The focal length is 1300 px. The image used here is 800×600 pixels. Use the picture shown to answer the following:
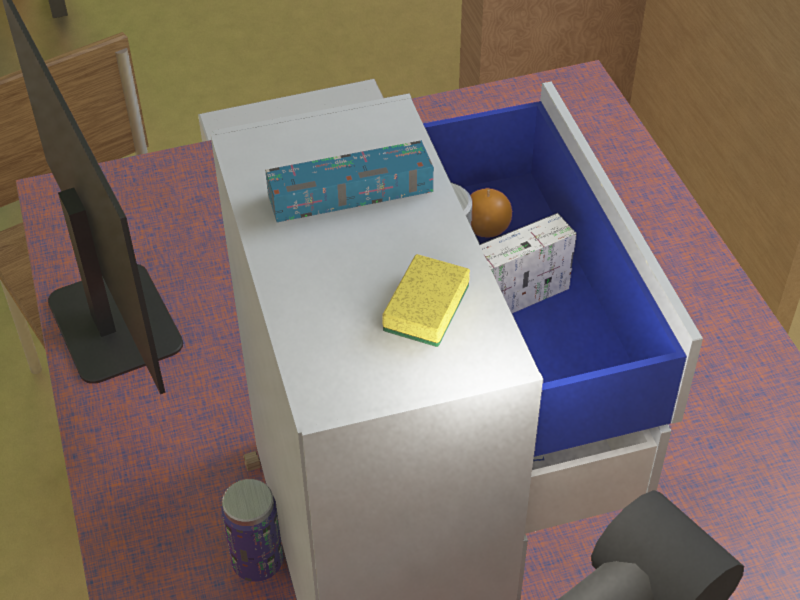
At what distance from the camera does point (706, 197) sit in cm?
315.2

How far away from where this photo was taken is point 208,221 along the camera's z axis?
2281mm

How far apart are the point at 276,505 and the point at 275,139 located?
545mm

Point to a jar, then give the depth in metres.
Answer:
(252, 530), 1.697 metres

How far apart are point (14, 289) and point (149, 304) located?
0.80 meters

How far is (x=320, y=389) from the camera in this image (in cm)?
124.9

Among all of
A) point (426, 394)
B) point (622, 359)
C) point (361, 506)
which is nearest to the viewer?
point (426, 394)

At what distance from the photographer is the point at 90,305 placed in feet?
6.79

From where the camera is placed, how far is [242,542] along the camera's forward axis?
5.638ft

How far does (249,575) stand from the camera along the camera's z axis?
1780 mm

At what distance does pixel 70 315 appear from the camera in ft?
6.95

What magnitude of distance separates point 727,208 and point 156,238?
4.733 ft

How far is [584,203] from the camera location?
1.50 meters

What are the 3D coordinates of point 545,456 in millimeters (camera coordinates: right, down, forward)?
(174, 187, 1557)

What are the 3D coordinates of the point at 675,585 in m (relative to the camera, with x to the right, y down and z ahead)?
(0.262, 0.272, 1.239)

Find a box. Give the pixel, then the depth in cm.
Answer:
(349,181), 139.3 cm

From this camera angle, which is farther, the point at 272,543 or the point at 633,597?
the point at 272,543

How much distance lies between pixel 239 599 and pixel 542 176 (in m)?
0.71

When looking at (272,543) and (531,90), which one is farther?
(531,90)
